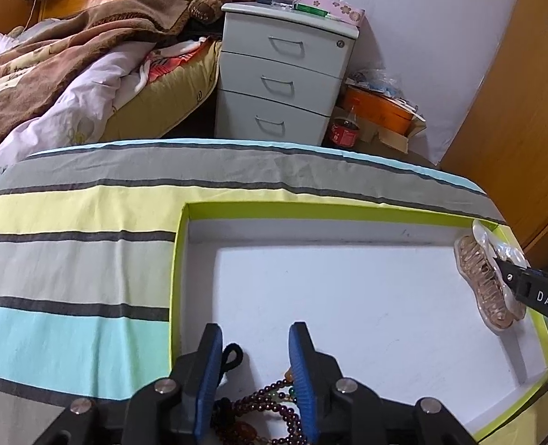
the white floor at 351,290 camera depth (centimetres): 16.7
dist the white floor at 351,290 to the grey drawer cabinet at 285,73 (centimetres): 80.6
the clip at 485,281 distance to camera (centimetres): 17.6
the grey drawer cabinet at 285,73 compared to the surface at 189,337, nearer: surface at 189,337
further back: the surface at 187,286 or the surface at 362,67: surface at 362,67
